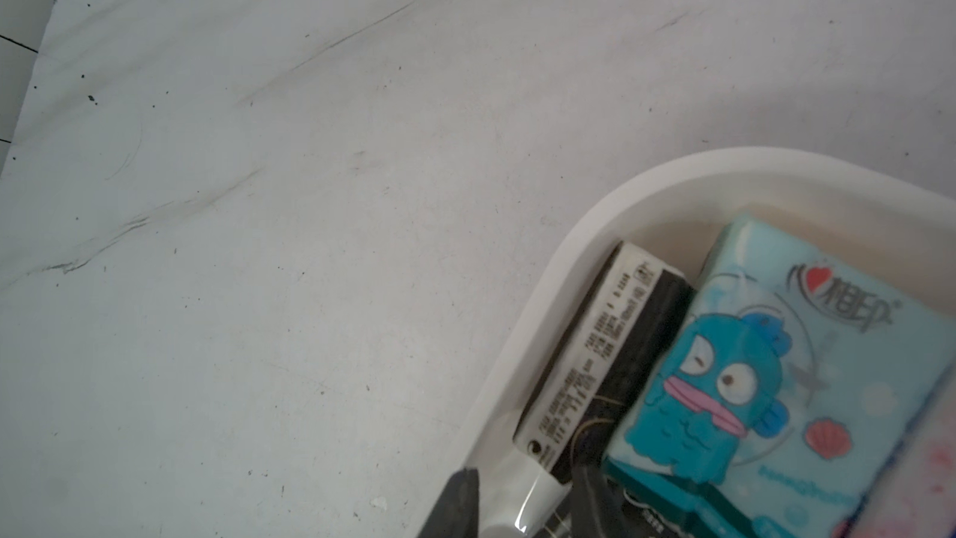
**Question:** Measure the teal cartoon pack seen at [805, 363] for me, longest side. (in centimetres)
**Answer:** 7.1 centimetres

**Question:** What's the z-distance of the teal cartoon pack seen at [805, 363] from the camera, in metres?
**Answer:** 0.093 metres

